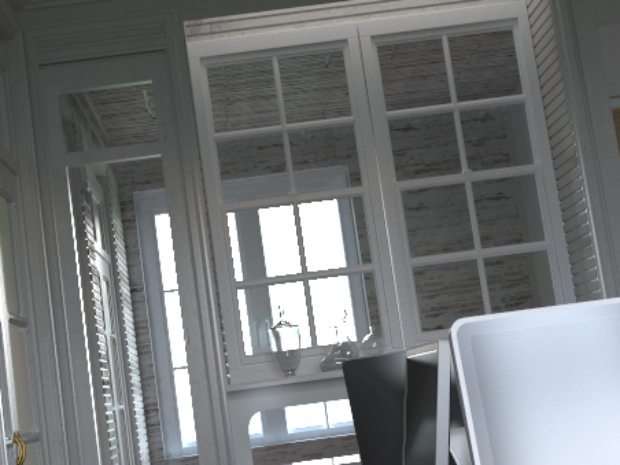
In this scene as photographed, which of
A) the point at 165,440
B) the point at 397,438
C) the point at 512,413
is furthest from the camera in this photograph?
the point at 165,440

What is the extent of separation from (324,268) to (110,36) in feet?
4.25

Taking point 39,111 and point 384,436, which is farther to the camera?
point 39,111

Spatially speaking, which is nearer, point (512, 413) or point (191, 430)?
point (512, 413)

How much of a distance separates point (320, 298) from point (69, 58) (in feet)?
4.65

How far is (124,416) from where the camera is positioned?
742 centimetres

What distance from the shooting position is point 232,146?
513cm

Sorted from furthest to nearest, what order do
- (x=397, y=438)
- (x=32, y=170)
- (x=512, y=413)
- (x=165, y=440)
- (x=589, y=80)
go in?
(x=165, y=440) > (x=589, y=80) > (x=32, y=170) > (x=397, y=438) > (x=512, y=413)

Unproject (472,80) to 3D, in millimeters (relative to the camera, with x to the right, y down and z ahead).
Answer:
(692, -650, 5226)

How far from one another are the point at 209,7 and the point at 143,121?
528 millimetres

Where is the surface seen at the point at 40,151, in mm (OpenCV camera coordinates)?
(-1054, -317, 4701)

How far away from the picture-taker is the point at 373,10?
525 cm

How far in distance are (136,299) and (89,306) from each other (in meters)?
2.29

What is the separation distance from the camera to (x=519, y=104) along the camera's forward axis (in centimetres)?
522

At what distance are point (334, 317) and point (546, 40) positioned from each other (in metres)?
1.43

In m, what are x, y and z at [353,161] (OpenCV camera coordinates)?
(0.18, -0.30, 5.15)

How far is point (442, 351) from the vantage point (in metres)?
2.35

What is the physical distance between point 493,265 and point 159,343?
390 centimetres

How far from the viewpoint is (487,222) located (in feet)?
16.9

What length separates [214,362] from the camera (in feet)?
15.2

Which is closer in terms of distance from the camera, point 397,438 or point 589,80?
point 397,438

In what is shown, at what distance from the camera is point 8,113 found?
14.9 ft

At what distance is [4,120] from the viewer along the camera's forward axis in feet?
14.7
